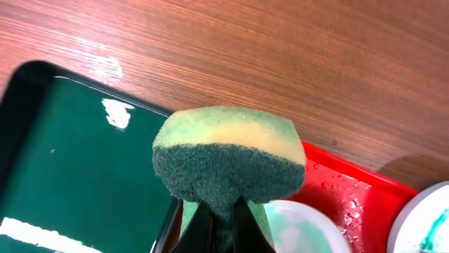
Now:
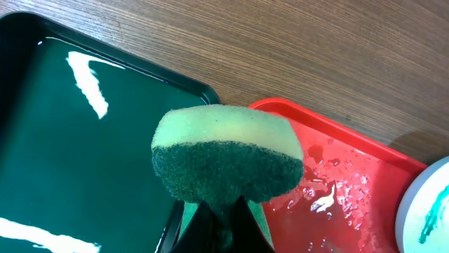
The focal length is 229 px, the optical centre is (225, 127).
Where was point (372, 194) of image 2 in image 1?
[362, 219]
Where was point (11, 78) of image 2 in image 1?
[27, 111]
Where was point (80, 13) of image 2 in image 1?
[86, 54]
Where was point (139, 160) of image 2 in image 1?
[133, 182]
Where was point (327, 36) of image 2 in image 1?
[312, 65]
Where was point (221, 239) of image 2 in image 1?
on the gripper
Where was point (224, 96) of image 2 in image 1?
hidden
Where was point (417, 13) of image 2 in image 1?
[404, 39]
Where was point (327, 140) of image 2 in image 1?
[313, 165]
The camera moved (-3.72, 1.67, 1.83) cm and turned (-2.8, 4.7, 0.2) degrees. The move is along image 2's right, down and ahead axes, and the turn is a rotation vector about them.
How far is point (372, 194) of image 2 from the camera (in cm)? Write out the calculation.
In image 1: (362, 219)
Lens distortion: small
Corrected for the turn = (362, 219) rotated by (2.8, -4.7, -0.2) degrees = (336, 202)
Shift in x = 336 - 372 = -36 px
Pixels from centre = 336 - 225 = 111 px
Depth = (focal length * move right - pixels from centre * move ahead) / shift = (229 * (-3.72) - 111 * 1.83) / (-36) = (-851.88 - 203.13) / (-36) = -1055.01 / (-36) = 29.3 cm
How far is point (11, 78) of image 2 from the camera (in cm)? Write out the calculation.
In image 1: (27, 111)
Lens distortion: small
Corrected for the turn = (27, 111) rotated by (2.8, -4.7, -0.2) degrees = (-10, 99)
Shift in x = -10 - 11 = -21 px
Pixels from centre = -10 - 225 = -235 px
Depth = (focal length * move right - pixels from centre * move ahead) / shift = (229 * (-3.72) - (-235) * 1.83) / (-21) = (-851.88 - (-430.05)) / (-21) = -421.83 / (-21) = 20.1 cm
